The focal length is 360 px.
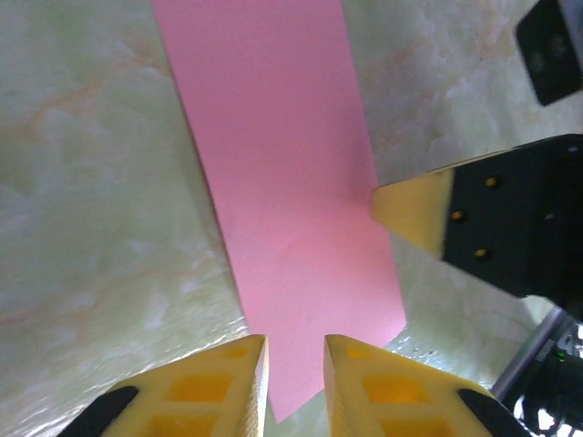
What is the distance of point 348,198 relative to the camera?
0.190 meters

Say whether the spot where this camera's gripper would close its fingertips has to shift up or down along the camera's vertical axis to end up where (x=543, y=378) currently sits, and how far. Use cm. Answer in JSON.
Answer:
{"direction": "down", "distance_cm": 12.9}

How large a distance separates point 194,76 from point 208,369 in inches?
4.27

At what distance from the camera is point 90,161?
11.5cm

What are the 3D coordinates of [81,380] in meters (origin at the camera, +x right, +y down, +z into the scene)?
(-0.067, 0.052, 0.114)

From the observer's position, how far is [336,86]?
7.23 inches

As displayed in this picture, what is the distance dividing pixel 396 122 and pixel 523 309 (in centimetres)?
25.6

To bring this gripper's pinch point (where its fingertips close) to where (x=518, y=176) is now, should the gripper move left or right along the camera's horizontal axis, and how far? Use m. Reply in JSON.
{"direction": "right", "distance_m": 0.082}

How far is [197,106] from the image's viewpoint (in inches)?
5.40

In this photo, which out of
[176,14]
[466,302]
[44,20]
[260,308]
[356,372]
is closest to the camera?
[356,372]

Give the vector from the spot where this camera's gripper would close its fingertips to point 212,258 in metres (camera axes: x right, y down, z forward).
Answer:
(-0.032, -0.014, 0.047)

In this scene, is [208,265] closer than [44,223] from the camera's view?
No

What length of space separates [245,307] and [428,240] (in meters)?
0.080

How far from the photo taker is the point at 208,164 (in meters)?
0.140

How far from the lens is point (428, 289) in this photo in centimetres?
24.0

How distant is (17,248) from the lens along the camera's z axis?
0.103 metres

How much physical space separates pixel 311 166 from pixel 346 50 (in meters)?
0.068

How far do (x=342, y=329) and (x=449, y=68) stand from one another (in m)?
0.198

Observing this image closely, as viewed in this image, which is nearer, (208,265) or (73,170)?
(73,170)

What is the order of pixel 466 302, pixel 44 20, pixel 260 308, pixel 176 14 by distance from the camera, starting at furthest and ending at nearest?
pixel 466 302, pixel 260 308, pixel 176 14, pixel 44 20

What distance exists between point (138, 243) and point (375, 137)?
0.140 m

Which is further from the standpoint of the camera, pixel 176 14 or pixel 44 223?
pixel 176 14

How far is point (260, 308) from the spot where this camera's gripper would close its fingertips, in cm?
6.4

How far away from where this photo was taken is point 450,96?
0.840ft

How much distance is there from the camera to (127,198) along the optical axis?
0.122m

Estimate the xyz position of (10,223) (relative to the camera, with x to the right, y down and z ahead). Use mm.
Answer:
(-81, 2, 102)

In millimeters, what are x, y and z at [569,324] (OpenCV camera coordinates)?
(322, 123, 411)
